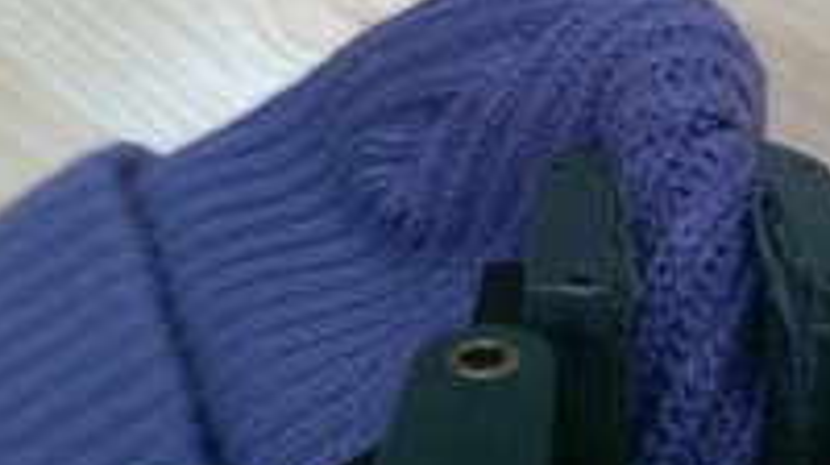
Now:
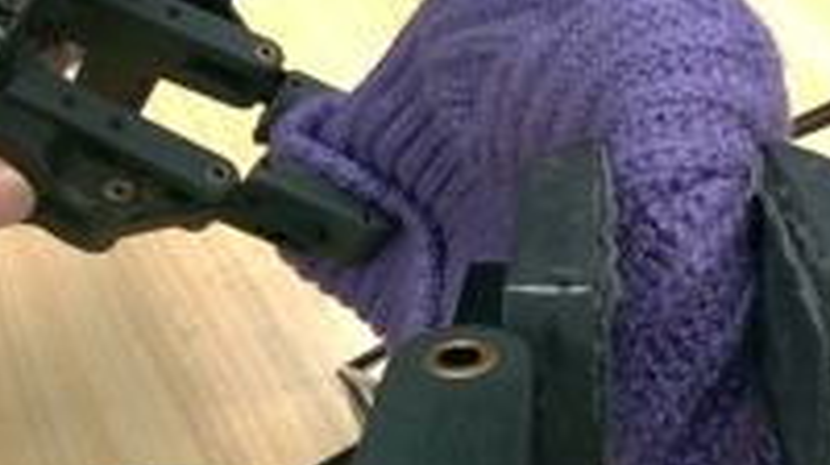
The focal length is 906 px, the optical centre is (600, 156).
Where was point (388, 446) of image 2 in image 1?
on the gripper
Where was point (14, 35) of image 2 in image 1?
out of view
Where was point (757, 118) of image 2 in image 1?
moved
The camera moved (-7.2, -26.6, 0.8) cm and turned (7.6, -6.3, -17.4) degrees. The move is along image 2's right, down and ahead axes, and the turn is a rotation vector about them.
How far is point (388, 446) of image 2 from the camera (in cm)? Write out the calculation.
Same point in image 1: it moves with the camera, so can't triangulate
Depth by eye ≈ 6.0 cm
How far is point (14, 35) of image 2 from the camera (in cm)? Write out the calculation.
Same point in image 1: out of view, so can't triangulate
Depth by eye ≈ 18.3 cm
